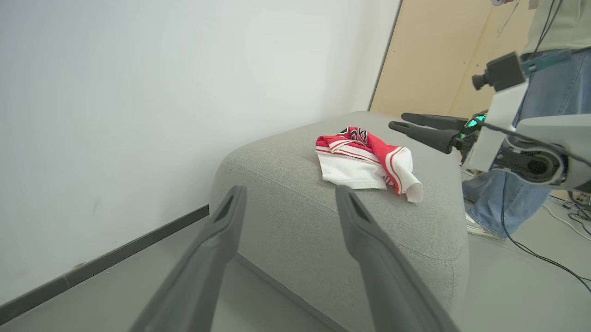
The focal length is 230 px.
How far away does the point at 80,188 sit from the point where this was shot in centimetres?
48.9 cm
Estimate the distance between the camera and the point at 337,45. Use centimetres.
114.5 cm
What's the camera's distance to the point at 274,293 in centimetres?
62.6 cm
Find the depth of the point at 470,216. Use centimetres.
100.0 cm
